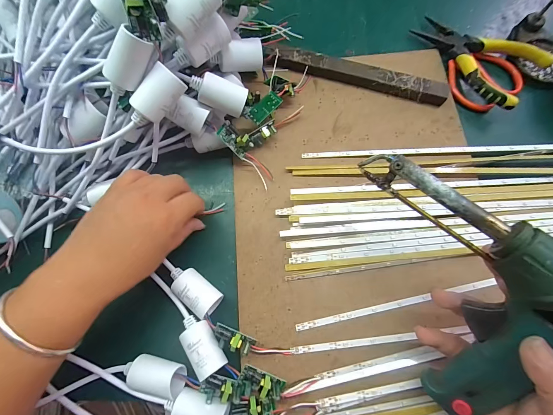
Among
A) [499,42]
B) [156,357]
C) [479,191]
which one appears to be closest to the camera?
[156,357]

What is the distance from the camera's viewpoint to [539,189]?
10.82 inches

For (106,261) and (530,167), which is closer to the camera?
(106,261)

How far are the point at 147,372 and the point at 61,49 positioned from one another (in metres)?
0.287

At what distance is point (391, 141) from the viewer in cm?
30.6

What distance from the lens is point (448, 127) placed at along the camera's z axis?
30.8cm

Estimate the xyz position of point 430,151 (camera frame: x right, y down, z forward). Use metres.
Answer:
(0.171, -0.062, 0.299)

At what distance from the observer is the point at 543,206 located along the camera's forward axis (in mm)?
271

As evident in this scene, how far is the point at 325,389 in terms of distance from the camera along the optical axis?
0.792 ft

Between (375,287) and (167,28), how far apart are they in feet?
0.955

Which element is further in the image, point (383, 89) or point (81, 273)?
point (383, 89)

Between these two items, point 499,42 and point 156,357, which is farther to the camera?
point 499,42

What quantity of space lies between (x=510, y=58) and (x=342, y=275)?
0.340 meters

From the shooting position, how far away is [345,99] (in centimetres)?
32.4

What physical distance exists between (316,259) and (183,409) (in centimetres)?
17.0

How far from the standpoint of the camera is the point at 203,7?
0.210 meters

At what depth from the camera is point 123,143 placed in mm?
284

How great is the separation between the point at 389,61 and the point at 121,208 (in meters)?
0.345

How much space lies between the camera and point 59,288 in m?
0.187

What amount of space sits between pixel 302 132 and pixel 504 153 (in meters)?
0.220

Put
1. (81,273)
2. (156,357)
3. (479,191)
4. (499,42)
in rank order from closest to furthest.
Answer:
(81,273) < (156,357) < (479,191) < (499,42)

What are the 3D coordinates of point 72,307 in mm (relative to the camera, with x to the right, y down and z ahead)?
(-140, 69, 186)

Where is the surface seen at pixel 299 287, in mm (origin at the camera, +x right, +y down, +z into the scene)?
(23, 79, 269)
